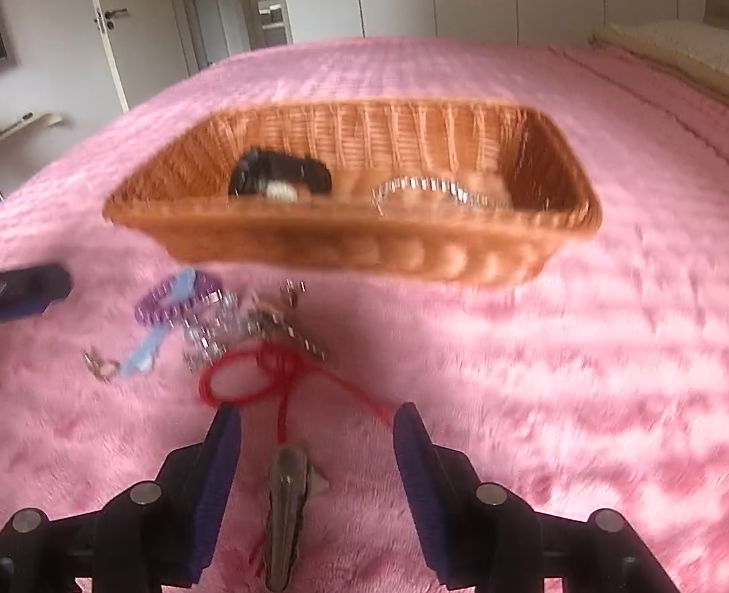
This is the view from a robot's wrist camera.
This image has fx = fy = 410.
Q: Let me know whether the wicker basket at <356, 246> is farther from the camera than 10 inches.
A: No.
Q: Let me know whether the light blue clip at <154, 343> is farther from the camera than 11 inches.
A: No.
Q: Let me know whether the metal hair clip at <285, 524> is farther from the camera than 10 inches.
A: No.
